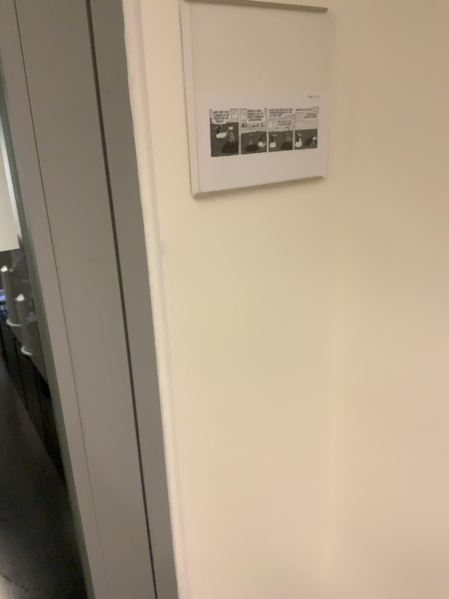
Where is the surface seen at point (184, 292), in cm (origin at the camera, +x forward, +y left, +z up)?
(65, 5, 0)

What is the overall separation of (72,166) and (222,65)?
0.69 ft

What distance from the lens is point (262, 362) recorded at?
76 cm

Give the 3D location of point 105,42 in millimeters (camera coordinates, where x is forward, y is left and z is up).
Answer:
(533, 126, 266)

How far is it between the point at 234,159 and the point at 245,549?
0.66 m

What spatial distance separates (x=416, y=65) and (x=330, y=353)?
45cm

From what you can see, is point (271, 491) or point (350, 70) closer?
point (350, 70)

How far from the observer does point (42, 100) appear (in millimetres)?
512

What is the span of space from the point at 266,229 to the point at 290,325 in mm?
164

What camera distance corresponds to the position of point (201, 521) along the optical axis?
785 millimetres

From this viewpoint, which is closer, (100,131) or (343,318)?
(100,131)

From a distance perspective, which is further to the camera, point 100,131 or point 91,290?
point 91,290

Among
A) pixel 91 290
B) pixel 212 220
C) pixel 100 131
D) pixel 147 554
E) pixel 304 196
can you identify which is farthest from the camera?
pixel 147 554

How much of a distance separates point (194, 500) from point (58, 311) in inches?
14.7

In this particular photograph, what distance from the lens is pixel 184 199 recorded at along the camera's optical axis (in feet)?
1.99

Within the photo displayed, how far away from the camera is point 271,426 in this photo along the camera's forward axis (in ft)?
2.66

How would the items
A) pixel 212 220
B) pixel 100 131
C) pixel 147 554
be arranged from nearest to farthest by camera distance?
1. pixel 100 131
2. pixel 212 220
3. pixel 147 554

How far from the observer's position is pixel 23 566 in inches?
74.3

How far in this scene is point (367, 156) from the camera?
2.26ft

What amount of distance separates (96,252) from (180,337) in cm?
16

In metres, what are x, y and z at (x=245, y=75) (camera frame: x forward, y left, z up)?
(0.61, -0.03, 0.26)

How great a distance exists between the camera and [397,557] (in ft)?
2.66

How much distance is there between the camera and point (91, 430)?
656mm
